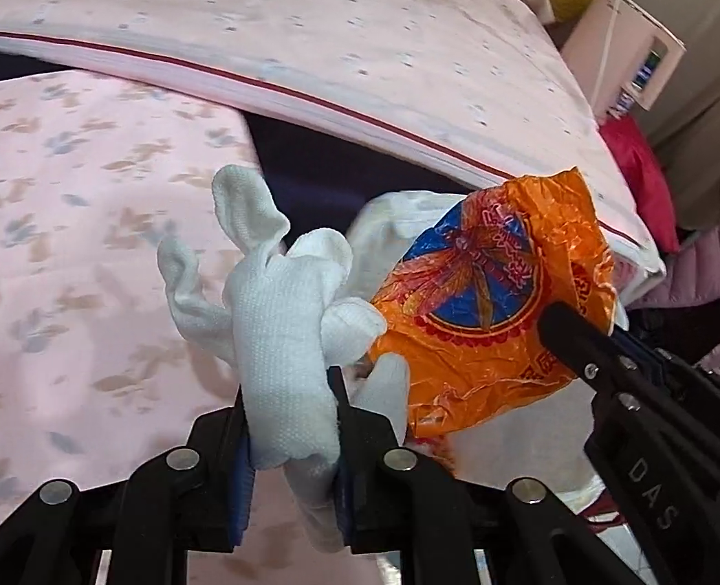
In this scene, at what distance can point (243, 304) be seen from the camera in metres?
0.110

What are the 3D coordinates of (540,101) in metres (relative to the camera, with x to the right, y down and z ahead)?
(0.241, -0.237, 0.471)

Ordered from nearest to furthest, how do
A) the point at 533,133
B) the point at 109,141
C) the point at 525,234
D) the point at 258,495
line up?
1. the point at 525,234
2. the point at 258,495
3. the point at 109,141
4. the point at 533,133

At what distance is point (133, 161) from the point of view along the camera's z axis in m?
0.255

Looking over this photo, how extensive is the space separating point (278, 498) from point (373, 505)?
0.136 m

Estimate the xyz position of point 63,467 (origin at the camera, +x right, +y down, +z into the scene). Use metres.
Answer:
(-0.138, 0.088, 0.154)

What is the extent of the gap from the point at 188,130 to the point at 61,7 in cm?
21.2

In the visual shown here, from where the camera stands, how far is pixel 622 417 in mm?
88

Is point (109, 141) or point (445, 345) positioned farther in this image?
point (109, 141)

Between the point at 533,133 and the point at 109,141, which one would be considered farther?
the point at 533,133

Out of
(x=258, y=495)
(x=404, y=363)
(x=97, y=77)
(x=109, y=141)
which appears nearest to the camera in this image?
(x=404, y=363)

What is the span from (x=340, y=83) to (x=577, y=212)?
23.5 centimetres

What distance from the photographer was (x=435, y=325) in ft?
0.588

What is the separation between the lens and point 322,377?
10.2 cm

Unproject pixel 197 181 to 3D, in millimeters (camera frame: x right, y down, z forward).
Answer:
(-108, -75, 263)

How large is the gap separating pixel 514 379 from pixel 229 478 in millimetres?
129

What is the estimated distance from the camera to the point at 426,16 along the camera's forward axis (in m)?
0.496

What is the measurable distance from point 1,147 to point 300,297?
29.4cm

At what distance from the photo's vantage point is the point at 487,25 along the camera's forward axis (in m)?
0.571

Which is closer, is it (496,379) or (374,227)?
(496,379)

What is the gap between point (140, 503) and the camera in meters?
0.058

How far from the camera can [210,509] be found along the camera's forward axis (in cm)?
6.6

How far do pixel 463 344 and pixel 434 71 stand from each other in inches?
13.17
